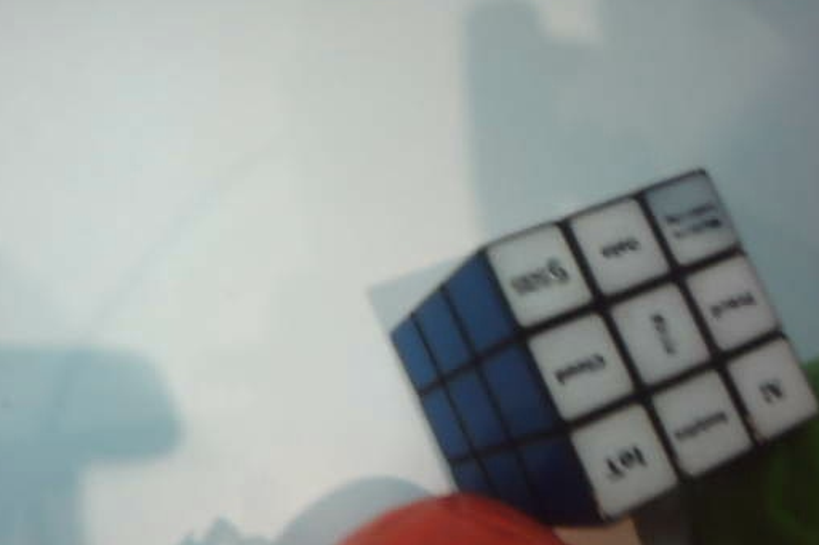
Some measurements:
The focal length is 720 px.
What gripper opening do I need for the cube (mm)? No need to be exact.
A gripper closing on the cube needs an opening of about 54 mm.

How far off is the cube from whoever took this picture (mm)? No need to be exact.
Relative to the camera, the cube sits at a depth of 135 mm.

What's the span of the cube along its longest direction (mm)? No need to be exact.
At its longest, the cube measures roughly 77 mm.

